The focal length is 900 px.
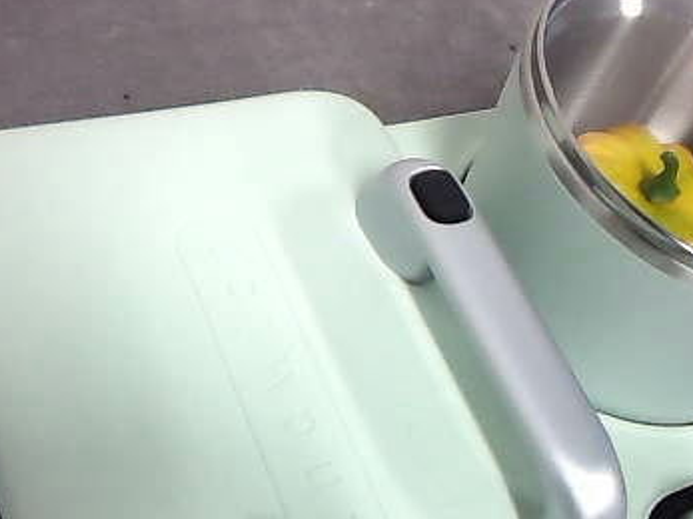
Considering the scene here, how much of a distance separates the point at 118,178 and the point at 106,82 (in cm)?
15.7

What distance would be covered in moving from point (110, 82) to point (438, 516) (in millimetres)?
283

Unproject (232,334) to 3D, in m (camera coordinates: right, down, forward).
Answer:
(-0.035, 0.023, 0.284)

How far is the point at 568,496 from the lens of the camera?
0.241 m

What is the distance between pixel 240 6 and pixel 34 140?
0.219 meters

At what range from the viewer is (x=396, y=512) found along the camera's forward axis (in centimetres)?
25.9

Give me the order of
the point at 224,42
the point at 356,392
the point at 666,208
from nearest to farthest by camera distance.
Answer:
the point at 356,392 → the point at 666,208 → the point at 224,42

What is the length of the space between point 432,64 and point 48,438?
0.330 meters

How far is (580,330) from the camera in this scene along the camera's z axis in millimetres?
308

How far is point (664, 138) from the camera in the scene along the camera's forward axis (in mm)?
357

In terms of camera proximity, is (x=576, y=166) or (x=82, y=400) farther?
(x=576, y=166)

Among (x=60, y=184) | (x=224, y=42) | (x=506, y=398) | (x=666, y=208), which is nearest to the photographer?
(x=506, y=398)

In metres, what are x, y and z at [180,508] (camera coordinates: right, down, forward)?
(-0.046, 0.069, 0.249)

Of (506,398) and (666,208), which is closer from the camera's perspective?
(506,398)

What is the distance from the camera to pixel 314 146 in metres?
0.337

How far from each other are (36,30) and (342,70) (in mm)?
149

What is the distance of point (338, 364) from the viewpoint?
11.21 inches

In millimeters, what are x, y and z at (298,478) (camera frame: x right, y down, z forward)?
(-14, 63, 260)

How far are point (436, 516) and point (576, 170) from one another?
0.378ft

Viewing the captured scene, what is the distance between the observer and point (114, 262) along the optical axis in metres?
0.291

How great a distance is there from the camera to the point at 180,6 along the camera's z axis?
49.2cm

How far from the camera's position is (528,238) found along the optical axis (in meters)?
0.309

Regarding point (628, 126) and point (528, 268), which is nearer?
point (528, 268)
